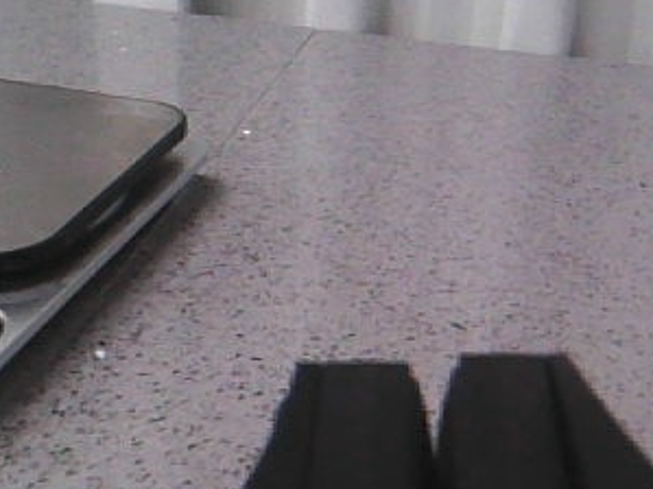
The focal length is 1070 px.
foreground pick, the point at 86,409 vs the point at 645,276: the point at 86,409
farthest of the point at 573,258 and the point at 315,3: the point at 315,3
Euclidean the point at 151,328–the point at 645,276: 19.4 cm
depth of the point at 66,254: 36.3 cm
